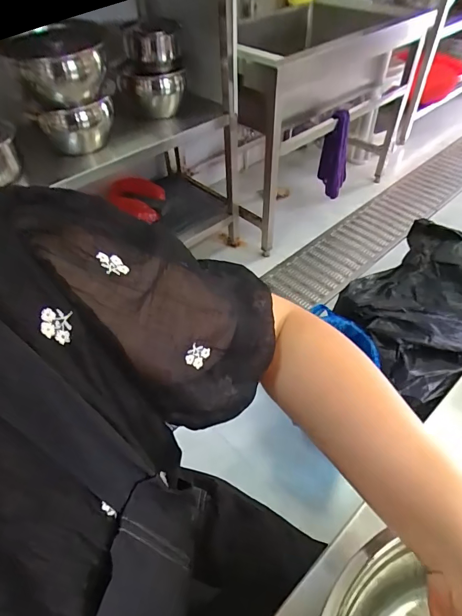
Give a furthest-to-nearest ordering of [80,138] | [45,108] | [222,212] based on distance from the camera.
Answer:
[222,212] → [80,138] → [45,108]

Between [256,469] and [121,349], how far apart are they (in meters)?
1.153

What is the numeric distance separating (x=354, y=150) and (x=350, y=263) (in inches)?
34.67

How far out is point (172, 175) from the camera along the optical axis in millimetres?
1807

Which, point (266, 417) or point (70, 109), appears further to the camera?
point (266, 417)

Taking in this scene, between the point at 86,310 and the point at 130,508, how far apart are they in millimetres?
117

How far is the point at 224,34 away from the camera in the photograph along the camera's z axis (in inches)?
47.24

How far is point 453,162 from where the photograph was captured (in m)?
2.243

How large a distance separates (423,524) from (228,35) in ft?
4.597

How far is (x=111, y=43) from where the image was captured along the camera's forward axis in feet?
3.704

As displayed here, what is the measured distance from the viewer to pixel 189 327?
24.3cm

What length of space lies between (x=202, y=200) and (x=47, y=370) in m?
1.660

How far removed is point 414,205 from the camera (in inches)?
80.48

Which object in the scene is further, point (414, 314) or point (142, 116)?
point (142, 116)

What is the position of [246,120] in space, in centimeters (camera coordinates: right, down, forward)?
(5.9, -72.0, 148.9)

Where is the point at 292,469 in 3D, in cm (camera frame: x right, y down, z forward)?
(19.4, 50.9, 122.2)

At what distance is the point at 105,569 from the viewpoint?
205 mm

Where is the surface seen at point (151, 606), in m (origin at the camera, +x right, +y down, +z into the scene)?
(-0.047, 0.178, 0.231)

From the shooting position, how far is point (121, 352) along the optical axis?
0.720ft

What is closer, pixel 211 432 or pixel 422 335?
pixel 422 335

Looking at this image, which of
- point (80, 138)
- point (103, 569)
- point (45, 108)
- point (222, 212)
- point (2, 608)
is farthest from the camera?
point (222, 212)

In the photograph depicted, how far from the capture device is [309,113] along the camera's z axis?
5.352 ft

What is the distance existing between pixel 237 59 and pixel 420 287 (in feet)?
3.043
